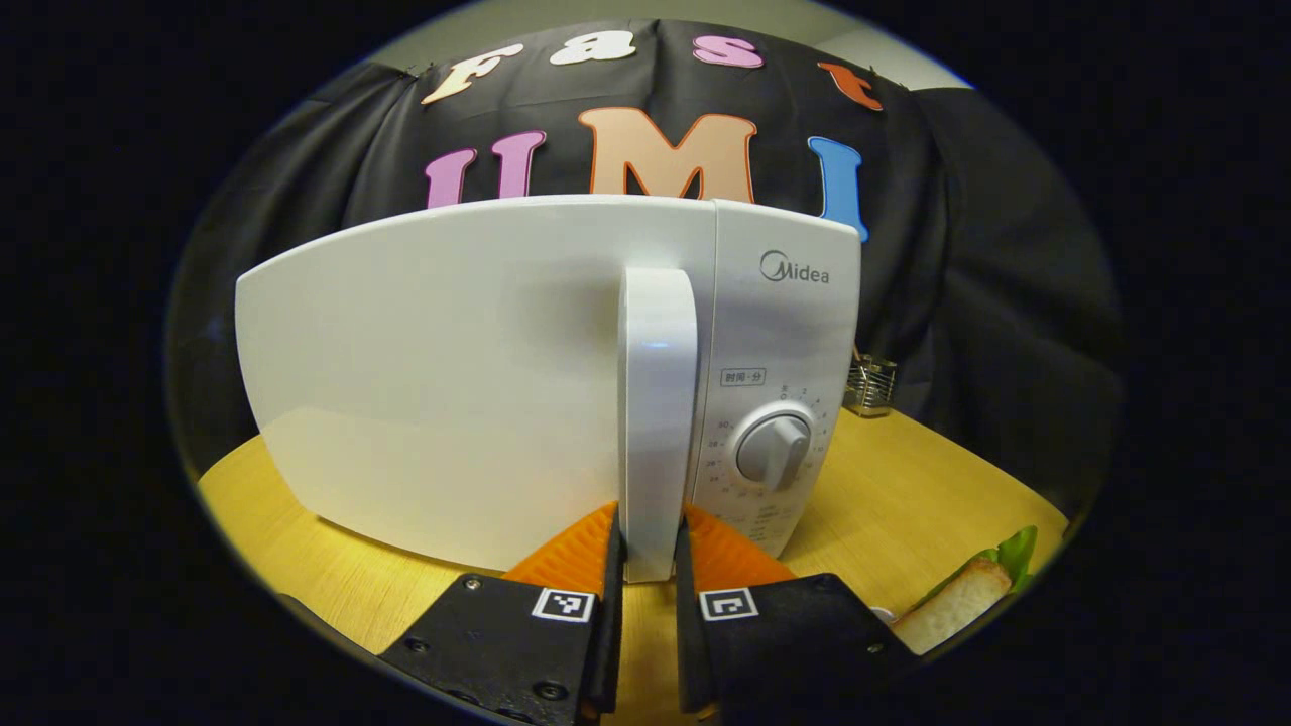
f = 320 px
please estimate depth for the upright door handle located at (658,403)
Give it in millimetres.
Close to 86 mm.
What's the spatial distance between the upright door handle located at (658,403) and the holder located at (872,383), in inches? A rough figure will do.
Straight line: 20 in.
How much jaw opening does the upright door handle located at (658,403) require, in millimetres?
Close to 20 mm.
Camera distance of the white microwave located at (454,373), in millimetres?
Estimated at 109 mm.
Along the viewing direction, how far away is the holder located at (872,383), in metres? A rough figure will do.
Approximately 0.44 m.
